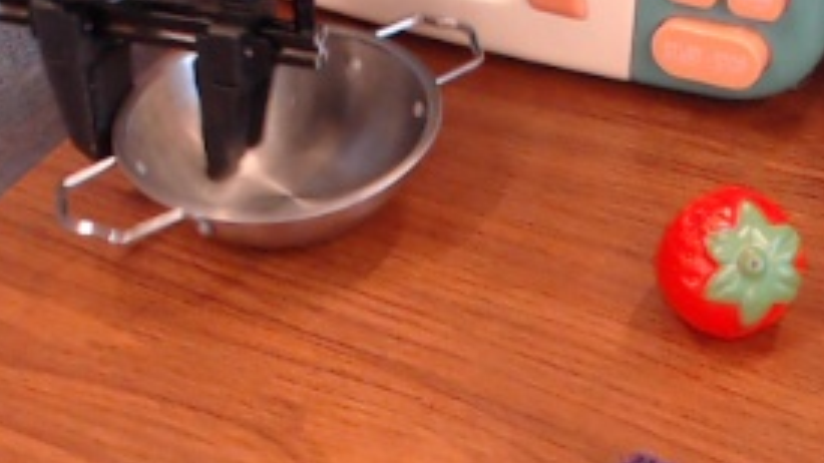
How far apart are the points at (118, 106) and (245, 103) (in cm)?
5.7
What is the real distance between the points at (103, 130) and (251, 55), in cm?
6.4
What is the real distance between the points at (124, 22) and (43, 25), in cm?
2.3
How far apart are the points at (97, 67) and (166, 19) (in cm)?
3.2
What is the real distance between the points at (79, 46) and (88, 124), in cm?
2.5
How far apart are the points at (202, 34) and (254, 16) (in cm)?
1.6
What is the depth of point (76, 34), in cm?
53.5
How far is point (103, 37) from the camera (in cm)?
55.3
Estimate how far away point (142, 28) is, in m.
0.54
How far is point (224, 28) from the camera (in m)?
0.52
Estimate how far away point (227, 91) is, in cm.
53.4
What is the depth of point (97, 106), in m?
0.56
